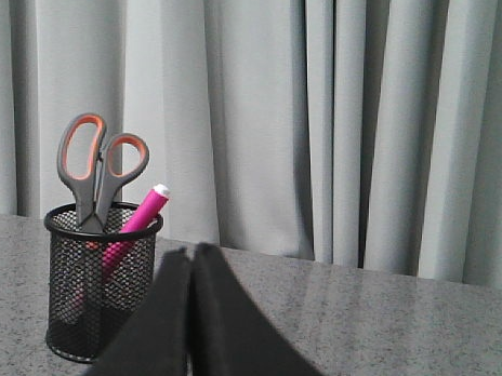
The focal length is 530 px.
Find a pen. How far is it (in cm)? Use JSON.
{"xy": [139, 220], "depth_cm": 41.5}
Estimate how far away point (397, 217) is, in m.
0.62
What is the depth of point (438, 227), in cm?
58.8
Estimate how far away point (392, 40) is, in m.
0.59
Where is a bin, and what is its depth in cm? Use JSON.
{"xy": [83, 290], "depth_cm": 38.1}
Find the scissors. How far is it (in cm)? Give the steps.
Position in the image: (101, 166)
Edge pixels: (57, 156), (120, 189)
Apparent size = √((120 − 57)² + (189 − 156)²) = 71 px
Physical size ≈ 5.9 cm
Depth = focal length × physical size / apparent size = 530 × 5.9 / 71 = 44.0 cm
